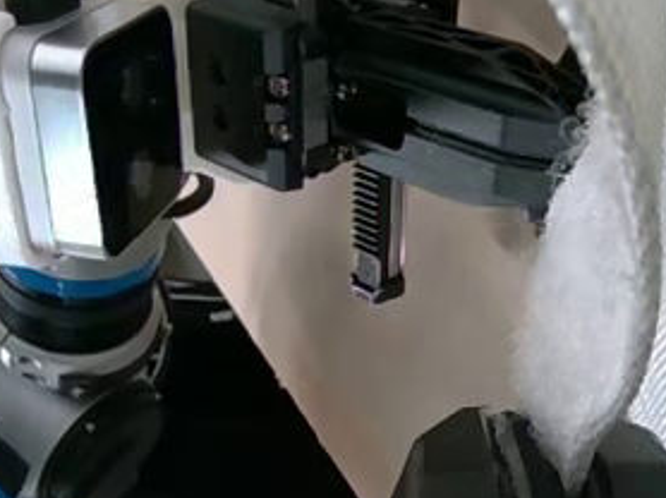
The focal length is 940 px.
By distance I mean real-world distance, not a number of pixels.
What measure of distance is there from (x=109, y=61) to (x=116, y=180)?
0.022 metres

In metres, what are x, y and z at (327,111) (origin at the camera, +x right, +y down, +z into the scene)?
(-0.001, -0.029, 0.206)

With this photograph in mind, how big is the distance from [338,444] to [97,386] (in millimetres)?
90

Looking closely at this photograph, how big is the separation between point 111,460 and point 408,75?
0.223 meters

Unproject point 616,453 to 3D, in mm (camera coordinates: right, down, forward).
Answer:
(22, 16, 70)

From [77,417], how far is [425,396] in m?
0.127

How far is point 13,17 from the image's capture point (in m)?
0.172

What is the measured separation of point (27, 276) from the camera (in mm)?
304

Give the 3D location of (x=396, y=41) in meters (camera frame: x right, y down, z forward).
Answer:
(0.013, -0.042, 0.196)

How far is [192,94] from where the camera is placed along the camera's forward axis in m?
0.209

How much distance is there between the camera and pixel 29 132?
173mm

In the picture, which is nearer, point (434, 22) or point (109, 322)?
point (434, 22)

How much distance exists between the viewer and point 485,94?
184mm

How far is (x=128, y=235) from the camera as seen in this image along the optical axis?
0.189m

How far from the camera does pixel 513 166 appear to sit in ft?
0.605

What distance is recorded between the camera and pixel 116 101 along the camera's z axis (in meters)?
0.179

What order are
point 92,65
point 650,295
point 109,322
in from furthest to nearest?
point 109,322, point 92,65, point 650,295

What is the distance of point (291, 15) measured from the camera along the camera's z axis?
7.69 inches

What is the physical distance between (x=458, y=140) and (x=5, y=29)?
0.084 m

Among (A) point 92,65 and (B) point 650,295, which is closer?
(B) point 650,295

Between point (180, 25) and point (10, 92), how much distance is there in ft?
0.142

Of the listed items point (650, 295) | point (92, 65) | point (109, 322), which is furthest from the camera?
point (109, 322)

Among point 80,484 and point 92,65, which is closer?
point 92,65
